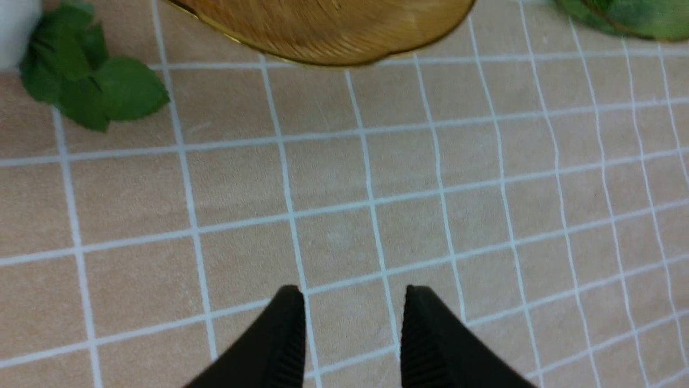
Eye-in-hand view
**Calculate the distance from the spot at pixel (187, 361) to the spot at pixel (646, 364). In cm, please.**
32.1

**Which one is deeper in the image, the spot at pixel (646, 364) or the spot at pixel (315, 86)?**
spot at pixel (646, 364)

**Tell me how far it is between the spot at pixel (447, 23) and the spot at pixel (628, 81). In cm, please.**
19.6

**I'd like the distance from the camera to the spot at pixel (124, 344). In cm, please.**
21.2

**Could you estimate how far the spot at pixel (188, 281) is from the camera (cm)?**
22.6

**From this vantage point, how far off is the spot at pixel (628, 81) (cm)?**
37.9

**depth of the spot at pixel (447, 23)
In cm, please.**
27.2

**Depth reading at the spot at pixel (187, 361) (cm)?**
22.2

